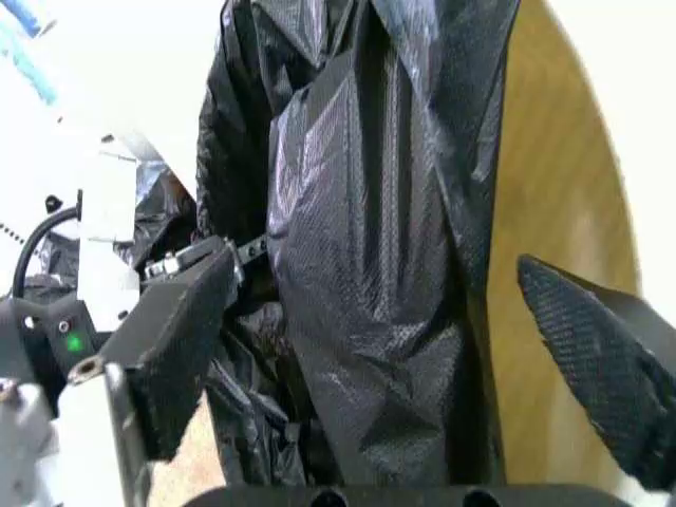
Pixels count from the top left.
The depth at the spot at (51, 286) is 81.5 cm.
